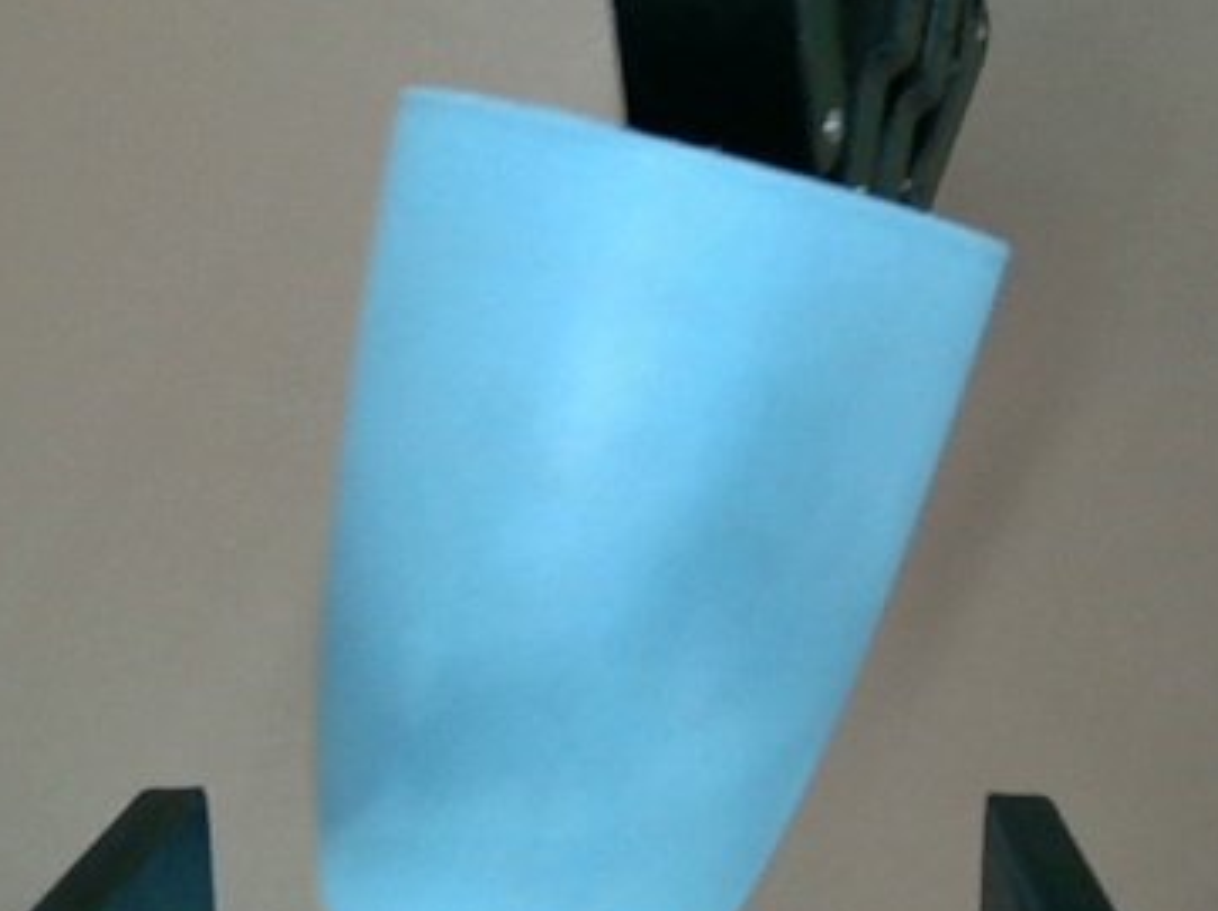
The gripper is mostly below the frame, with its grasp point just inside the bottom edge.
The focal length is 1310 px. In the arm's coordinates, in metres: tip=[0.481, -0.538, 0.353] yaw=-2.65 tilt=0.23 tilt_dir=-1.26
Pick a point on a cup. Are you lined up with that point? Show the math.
Cup: at (662, 372)
Going straight down, the gripper lands at: (597, 866)
Gap right in the picture: about 0.009 m
Gap up in the picture: about 0.061 m
Picture right, in the arm's axes = (cos(yaw), sin(yaw)) = (cos(-2.65), sin(-2.65)) = (-0.882, -0.472)
Picture up, in the arm's axes = (-sin(yaw), cos(yaw)) = (0.472, -0.882)
Move = gap right * picture right + gap up * picture up = 0.009 * (-0.882, -0.472) + 0.061 * (0.472, -0.882) = (0.021, -0.058) m
Goal = tip + move = (0.481, -0.538) + (0.021, -0.058) = (0.502, -0.596) m
Length of the move = sqrt(0.021^2 + (-0.058)^2) = 0.062 m
Lined up (within 0.02 m)? 0.062 >= 0.02, so no
